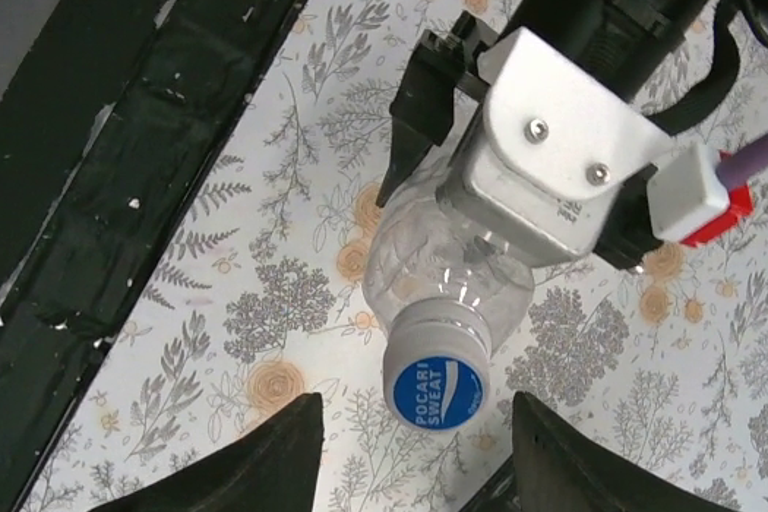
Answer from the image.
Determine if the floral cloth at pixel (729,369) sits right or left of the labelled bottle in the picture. Right
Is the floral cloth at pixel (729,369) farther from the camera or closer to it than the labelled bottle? Farther
